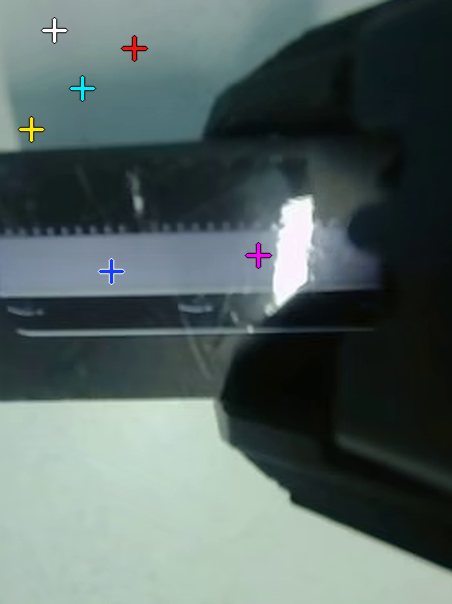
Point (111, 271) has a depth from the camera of 104 millimeters.
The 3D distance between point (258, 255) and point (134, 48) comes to 73 millimeters.
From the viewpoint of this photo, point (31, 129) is 133 millimeters away.
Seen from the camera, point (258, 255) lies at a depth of 95 millimeters.
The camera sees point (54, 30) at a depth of 124 millimeters.
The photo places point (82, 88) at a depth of 130 millimeters.
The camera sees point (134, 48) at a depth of 126 millimeters.
